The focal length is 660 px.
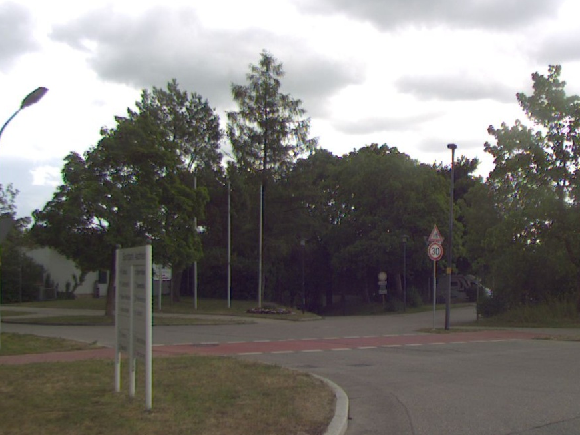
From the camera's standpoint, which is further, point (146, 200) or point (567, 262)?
point (567, 262)

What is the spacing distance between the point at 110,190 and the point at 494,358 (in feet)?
59.6

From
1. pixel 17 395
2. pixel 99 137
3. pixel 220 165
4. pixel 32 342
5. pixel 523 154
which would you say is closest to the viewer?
pixel 17 395

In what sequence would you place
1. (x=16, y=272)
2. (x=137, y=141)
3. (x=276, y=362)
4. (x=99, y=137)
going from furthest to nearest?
(x=16, y=272) → (x=99, y=137) → (x=137, y=141) → (x=276, y=362)

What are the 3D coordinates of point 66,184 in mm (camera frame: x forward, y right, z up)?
(30040, -9703, 1338)

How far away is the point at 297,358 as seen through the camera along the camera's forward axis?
1302cm

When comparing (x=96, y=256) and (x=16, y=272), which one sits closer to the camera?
(x=96, y=256)

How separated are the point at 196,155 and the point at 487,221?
57.1ft

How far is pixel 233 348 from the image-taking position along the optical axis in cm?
1564

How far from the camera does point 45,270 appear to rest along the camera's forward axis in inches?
1939

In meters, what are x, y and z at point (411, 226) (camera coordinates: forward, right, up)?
(48.72, 9.11, -0.68)

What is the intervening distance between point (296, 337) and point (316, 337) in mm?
580

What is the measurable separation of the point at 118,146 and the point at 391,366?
64.5 feet

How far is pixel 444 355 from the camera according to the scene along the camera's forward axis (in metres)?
13.5

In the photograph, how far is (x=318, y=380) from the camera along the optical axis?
9284 mm

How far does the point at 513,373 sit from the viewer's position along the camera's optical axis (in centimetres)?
1037

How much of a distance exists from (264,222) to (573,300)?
2112 cm

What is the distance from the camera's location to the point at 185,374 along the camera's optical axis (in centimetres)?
986

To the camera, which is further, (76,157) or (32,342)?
(76,157)

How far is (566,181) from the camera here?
25648mm

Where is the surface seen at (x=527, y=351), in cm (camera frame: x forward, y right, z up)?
(1401, 523, -282)

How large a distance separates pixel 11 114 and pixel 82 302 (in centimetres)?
2560

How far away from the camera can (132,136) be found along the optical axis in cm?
2810
